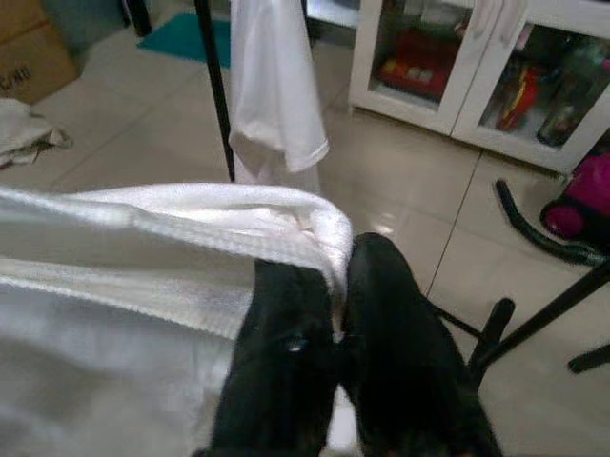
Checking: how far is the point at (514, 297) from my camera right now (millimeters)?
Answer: 910 mm
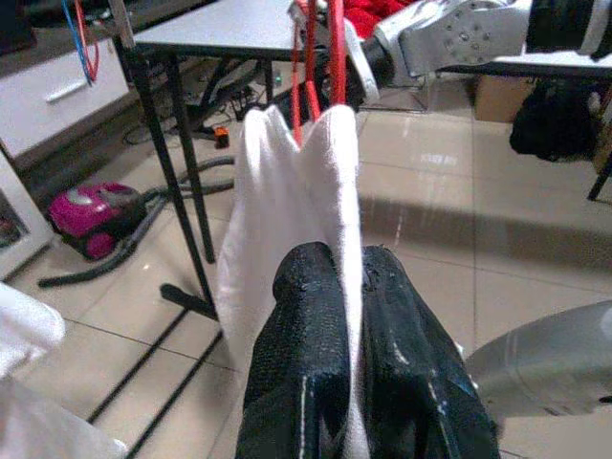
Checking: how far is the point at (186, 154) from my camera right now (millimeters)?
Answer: 1037 mm
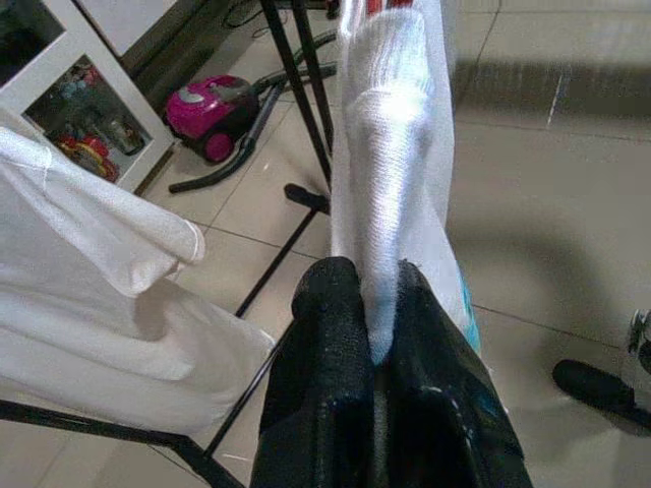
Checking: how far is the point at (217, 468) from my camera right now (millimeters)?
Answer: 813 mm
